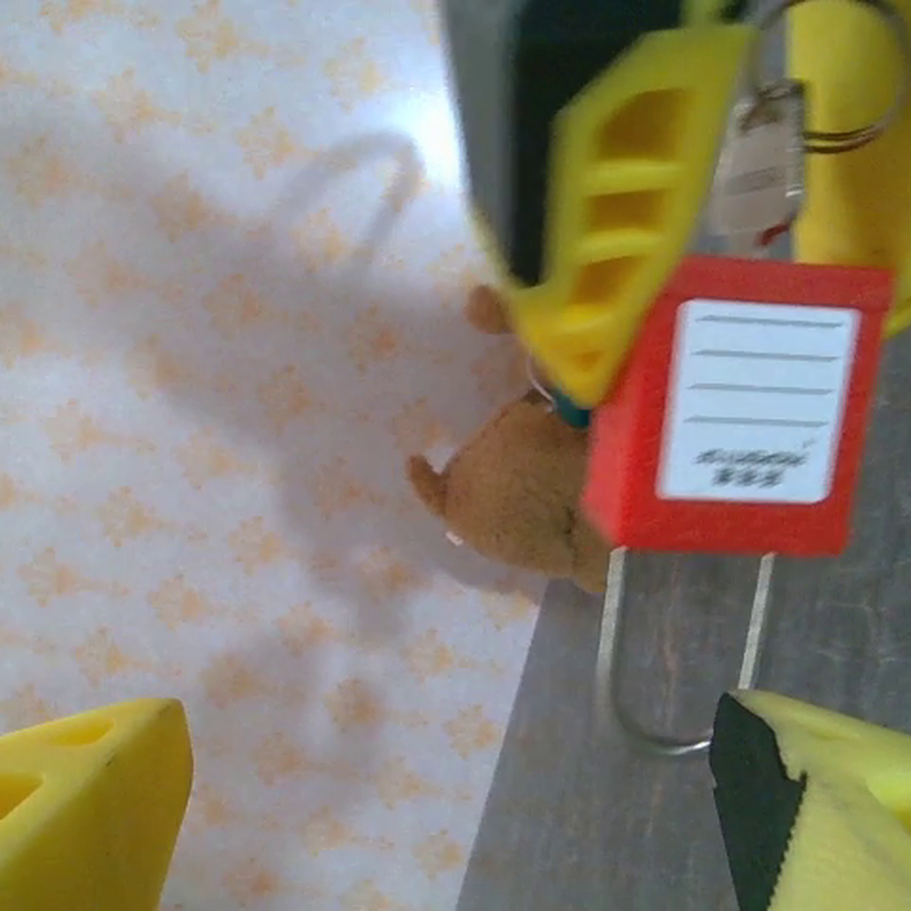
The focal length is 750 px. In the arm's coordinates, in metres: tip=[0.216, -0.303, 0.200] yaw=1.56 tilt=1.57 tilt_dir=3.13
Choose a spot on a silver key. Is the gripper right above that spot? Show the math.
Silver key: at (758, 162)
Where the gripper would land: right of the image
Error right in the image ≈ 0.073 m, after correcting for the viewing angle (in raw pixels, the point is left of the landing spot)
Error up in the image ≈ 0.051 m
Image right, in the arm's axes = (cos(yaw), sin(yaw)) = (cos(1.56), sin(1.56)) = (0.011, 1.000)
Image up, in the arm's axes = (-sin(yaw), cos(yaw)) = (-1.000, 0.011)
Move = error right * image right + error up * image up = 0.073 * (0.011, 1.000) + 0.051 * (-1.000, 0.011) = (-0.050, 0.074) m
Goal = tip + move = (0.216, -0.303) + (-0.050, 0.074) = (0.166, -0.229) m
Distance to move = sqrt((-0.050)^2 + 0.074^2) = 0.089 m
Lined up (within 0.02 m)? 0.089 >= 0.02, so no
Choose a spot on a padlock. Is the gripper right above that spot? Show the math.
Padlock: at (735, 407)
Where the gripper would land: right of the image
Error right in the image ≈ 0.041 m, after correcting for the viewing angle (in raw pixels, the point is left of the landing spot)
Error up in the image ≈ 0.034 m
Image right, in the arm's axes = (cos(yaw), sin(yaw)) = (cos(1.56), sin(1.56)) = (0.011, 1.000)
Image up, in the arm's axes = (-sin(yaw), cos(yaw)) = (-1.000, 0.011)
Move = error right * image right + error up * image up = 0.041 * (0.011, 1.000) + 0.034 * (-1.000, 0.011) = (-0.034, 0.041) m
Goal = tip + move = (0.216, -0.303) + (-0.034, 0.041) = (0.182, -0.262) m
Distance to move = sqrt((-0.034)^2 + 0.041^2) = 0.053 m
Lined up (within 0.02 m)? 0.053 >= 0.02, so no
